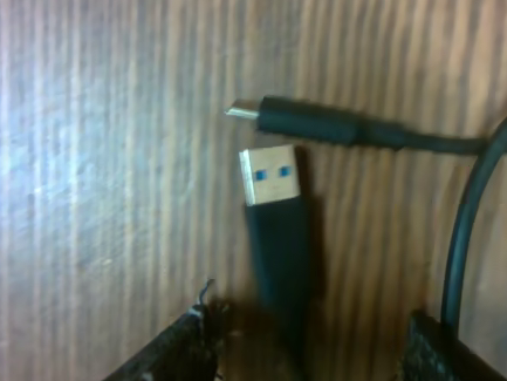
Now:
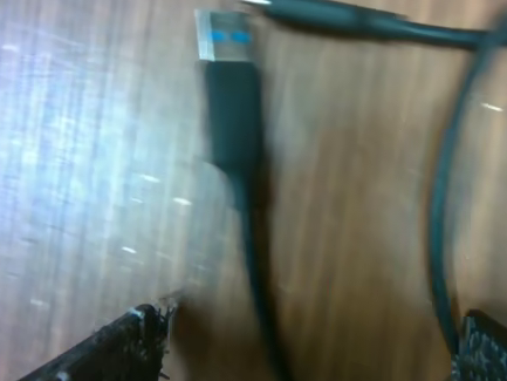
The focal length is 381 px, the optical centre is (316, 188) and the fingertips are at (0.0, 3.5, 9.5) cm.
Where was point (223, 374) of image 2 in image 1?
out of view
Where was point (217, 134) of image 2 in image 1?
[269, 279]
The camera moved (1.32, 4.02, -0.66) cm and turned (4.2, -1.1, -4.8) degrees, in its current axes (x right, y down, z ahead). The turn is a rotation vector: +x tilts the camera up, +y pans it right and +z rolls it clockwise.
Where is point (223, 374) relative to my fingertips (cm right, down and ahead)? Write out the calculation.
Match in image 1: out of view, so can't triangulate
Estimated depth ~ 10.5 cm
Right of the camera = (x - centre x) * depth / focal length = (223 - 316) * 10.5 / 381 = -2.6 cm
Down from the camera = (y - centre y) * depth / focal length = (374 - 188) * 10.5 / 381 = 5.1 cm
From the fingertips = (right, down, depth) - fingertips = (-2.6, 5.1, 10.5) - (0.0, 3.5, 9.5) = (-2.6, 1.6, 1.0) cm
Between the fingers? no
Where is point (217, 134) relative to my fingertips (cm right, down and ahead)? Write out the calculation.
Match in image 1: (269, 279)
Lens distortion: small
Corrected for the turn = (269, 279) rotated by (-4.2, 1.1, 4.8) degrees = (267, 305)
Parallax in y = 305 - 134 = 171 px
Pixels from centre = 305 - 188 = 117 px
Depth = (focal length * move down - pixels from centre * move ahead) / parallax = (381 * 4.02 - 117 * (-0.66)) / 171 = (1531.62 - (-77.22)) / 171 = 1608.84 / 171 = 9.4 cm
Right of the camera = (x - centre x) * depth / focal length = (217 - 316) * 9.4 / 381 = -2.4 cm
Down from the camera = (y - centre y) * depth / focal length = (134 - 188) * 9.4 / 381 = -1.3 cm
From the fingertips = (right, down, depth) - fingertips = (-2.4, -1.3, 9.4) - (0.0, 3.5, 9.5) = (-2.4, -4.8, -0.1) cm
Between the fingers? no
